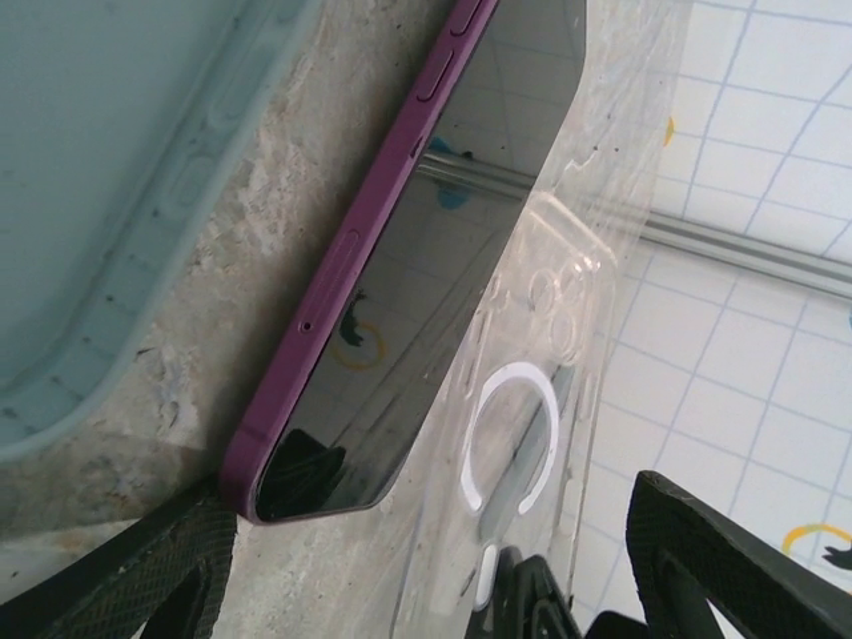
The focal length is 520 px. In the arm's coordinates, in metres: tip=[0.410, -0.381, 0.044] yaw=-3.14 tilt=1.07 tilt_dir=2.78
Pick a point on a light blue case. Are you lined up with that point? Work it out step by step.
Light blue case: at (93, 173)
Spot straight below the gripper: (332, 446)
Offset right in the image ~ -0.012 m
Offset up in the image ~ 0.063 m
Image right, in the arm's axes = (cos(yaw), sin(yaw)) = (cos(-3.14), sin(-3.14)) = (-1.000, -0.002)
Image up, in the arm's axes = (-sin(yaw), cos(yaw)) = (0.002, -1.000)
Move = offset right * image right + offset up * image up = -0.012 * (-1.000, -0.002) + 0.063 * (0.002, -1.000) = (0.012, -0.063) m
Goal = tip + move = (0.410, -0.381) + (0.012, -0.063) = (0.422, -0.444) m
Length of the move = sqrt(0.012**2 + (-0.063)**2) = 0.064 m
Lined up (within 0.02 m)? 0.064 >= 0.02, so no
